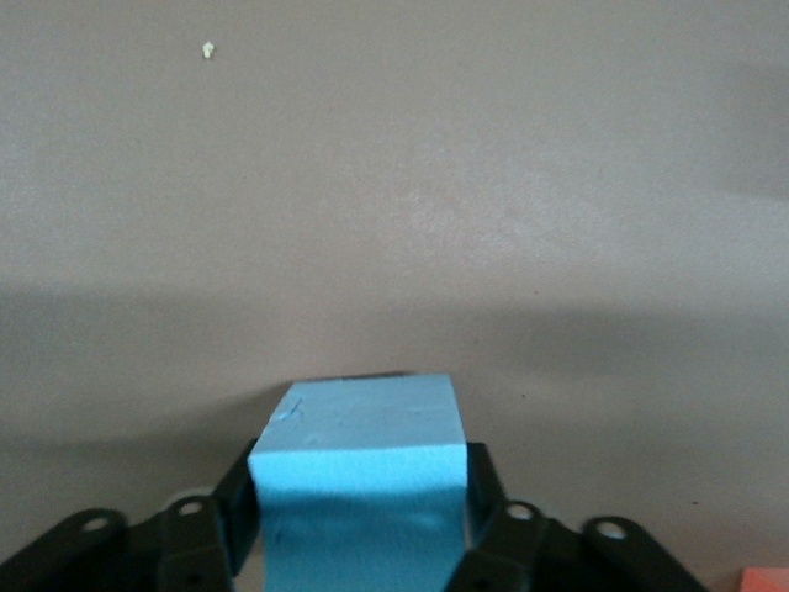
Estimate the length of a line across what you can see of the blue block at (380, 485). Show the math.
Actual span ~ 5.5 cm
Opposite edges: (258, 492), (466, 481)
Span in the image = sqrt((466 - 258)**2 + (492 - 481)**2) = 208 px
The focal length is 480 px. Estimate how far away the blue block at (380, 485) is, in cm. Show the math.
Distance = focal length * actual span / span in the image = 480 * 5.5 / 208 = 12.7 cm
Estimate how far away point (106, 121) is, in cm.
16.2
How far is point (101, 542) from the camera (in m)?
0.10
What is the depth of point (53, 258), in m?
0.16
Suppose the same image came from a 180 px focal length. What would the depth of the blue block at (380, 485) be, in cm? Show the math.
Distance = focal length * actual span / span in the image = 180 * 5.5 / 208 = 4.8 cm
